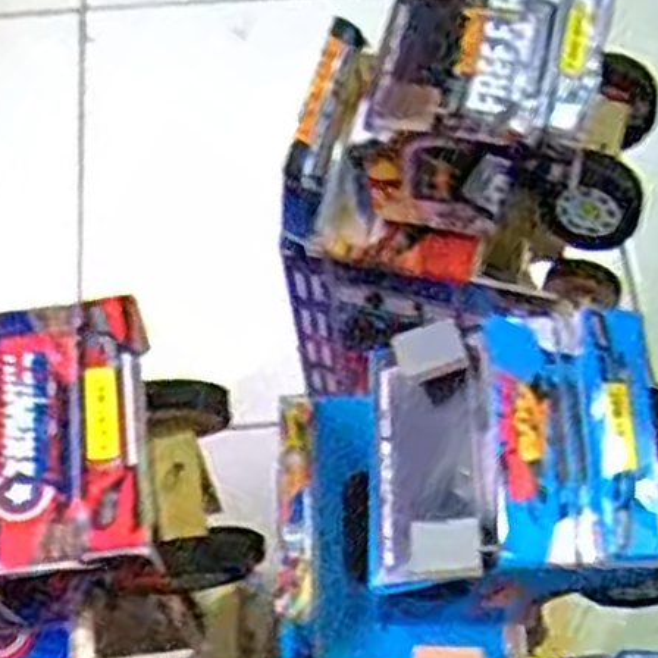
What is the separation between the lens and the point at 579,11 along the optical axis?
48.3cm

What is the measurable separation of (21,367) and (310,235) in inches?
6.76

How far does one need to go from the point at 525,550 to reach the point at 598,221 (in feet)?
0.611

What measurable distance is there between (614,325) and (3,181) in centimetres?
62.1

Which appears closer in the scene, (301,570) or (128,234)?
(301,570)

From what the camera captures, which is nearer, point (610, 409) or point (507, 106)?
point (610, 409)

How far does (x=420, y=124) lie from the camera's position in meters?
0.477

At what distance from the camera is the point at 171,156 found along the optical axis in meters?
0.904

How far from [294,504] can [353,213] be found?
0.161m

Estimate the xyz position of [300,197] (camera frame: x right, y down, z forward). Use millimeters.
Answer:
(-12, -59, 535)

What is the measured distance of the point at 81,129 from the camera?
924mm

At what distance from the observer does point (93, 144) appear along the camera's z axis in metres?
0.913

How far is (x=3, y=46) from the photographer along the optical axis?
3.146ft

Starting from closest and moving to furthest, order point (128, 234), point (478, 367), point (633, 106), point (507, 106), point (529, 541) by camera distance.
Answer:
point (529, 541), point (478, 367), point (507, 106), point (633, 106), point (128, 234)

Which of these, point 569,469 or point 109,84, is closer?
point 569,469

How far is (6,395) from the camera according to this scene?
41.5 cm

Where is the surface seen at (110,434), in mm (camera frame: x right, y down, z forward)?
(-74, 37, 397)

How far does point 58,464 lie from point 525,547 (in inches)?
6.50

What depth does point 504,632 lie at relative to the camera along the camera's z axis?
43.1cm

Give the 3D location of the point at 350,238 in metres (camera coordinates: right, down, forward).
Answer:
(0.011, -0.042, 0.545)

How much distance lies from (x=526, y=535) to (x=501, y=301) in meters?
0.188

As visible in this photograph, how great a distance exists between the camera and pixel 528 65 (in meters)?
0.480

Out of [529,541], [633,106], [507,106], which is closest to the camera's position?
[529,541]
